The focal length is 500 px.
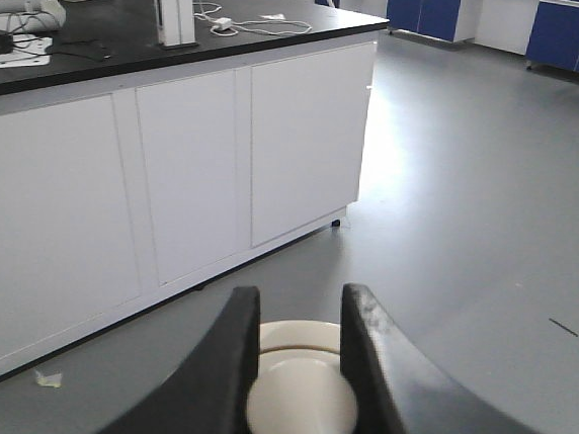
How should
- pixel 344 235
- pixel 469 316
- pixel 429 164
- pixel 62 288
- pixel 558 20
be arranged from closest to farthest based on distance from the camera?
1. pixel 62 288
2. pixel 469 316
3. pixel 344 235
4. pixel 429 164
5. pixel 558 20

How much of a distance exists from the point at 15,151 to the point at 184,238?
0.539 meters

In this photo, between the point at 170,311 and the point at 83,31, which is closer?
the point at 83,31

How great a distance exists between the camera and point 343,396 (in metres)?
0.090

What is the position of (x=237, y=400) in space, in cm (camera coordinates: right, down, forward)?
(-0.8, 2.7, 7.5)

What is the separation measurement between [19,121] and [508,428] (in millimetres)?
1205

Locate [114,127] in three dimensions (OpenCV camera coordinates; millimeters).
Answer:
(-424, -217, 1220)

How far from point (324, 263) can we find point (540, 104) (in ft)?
7.664

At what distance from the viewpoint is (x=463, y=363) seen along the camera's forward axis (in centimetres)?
143.3

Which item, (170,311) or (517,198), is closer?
(170,311)

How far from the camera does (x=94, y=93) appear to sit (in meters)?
1.151

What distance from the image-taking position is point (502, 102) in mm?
3336

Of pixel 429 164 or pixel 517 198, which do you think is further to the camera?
pixel 429 164

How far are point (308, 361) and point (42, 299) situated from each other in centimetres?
138.4

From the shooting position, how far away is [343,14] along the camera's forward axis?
1719 mm

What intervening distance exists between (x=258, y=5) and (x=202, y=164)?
2.381ft

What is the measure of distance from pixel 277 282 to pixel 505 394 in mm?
755

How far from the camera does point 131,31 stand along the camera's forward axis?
1.403m

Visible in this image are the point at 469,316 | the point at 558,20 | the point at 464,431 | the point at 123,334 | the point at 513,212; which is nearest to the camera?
the point at 464,431

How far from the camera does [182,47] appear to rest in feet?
4.179

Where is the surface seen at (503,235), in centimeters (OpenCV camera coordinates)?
(85.0, 7.2, 199.0)

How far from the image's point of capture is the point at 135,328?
1.515 meters

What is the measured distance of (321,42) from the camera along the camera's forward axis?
151.4cm
